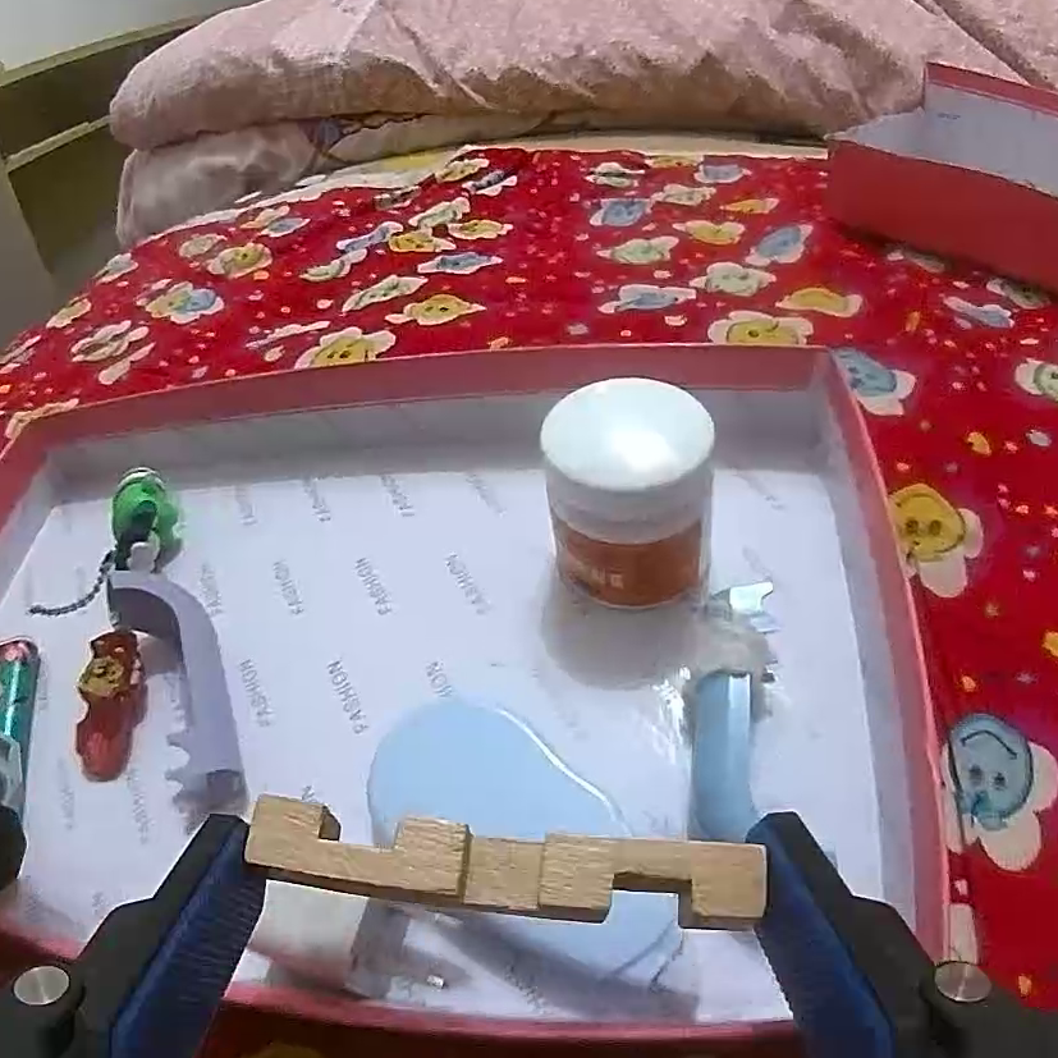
**How much jaw opening does the white-capped jar at pixel column 623, row 442 require? Reply in plain English.**
3.7 cm, roughly.

**Guess the length of the white-capped jar at pixel column 623, row 442. Reply in plain English.**
Maybe 5.6 cm.

